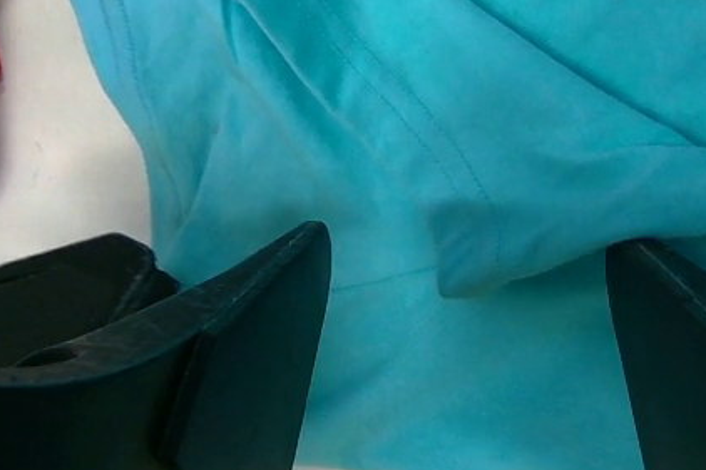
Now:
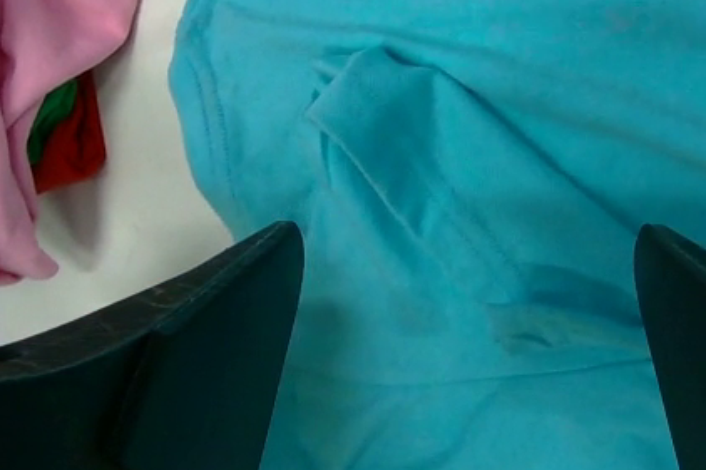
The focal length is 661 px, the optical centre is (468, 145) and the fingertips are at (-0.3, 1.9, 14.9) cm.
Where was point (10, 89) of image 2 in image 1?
out of view
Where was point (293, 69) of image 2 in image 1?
out of view
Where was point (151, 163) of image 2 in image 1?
[49, 69]
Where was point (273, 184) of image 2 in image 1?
[182, 79]
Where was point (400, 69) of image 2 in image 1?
out of view
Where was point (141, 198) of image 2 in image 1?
[42, 111]
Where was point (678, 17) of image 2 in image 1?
out of view
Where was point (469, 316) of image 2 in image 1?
[399, 199]
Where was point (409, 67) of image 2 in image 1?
out of view
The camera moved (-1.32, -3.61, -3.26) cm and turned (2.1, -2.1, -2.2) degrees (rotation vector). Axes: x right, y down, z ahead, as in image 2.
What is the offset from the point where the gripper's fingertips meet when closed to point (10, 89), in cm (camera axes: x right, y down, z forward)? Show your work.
Same point in image 1: out of view, so can't triangulate
Depth by eye ≈ 30.3 cm
Right of the camera ≈ -21.3 cm
Down from the camera ≈ -2.6 cm
From the fingertips = (right, down, depth) − fingertips = (-21.3, -2.6, 30.3) − (-0.3, 1.9, 14.9) = (-21.0, -4.5, 15.4) cm
If I closed now, would that point be between the fingertips? no
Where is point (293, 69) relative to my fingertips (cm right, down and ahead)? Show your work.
Same point in image 1: out of view, so can't triangulate
Depth by eye ≈ 25.7 cm
Right of the camera = (x − centre x) × depth ÷ focal length = (293 − 468) × 25.7 ÷ 661 = -6.8 cm
Down from the camera = (y − centre y) × depth ÷ focal length = (69 − 145) × 25.7 ÷ 661 = -3.0 cm
From the fingertips = (right, down, depth) − fingertips = (-6.8, -3.0, 25.7) − (-0.3, 1.9, 14.9) = (-6.5, -4.9, 10.8) cm
If I closed now, would that point be between the fingertips? no
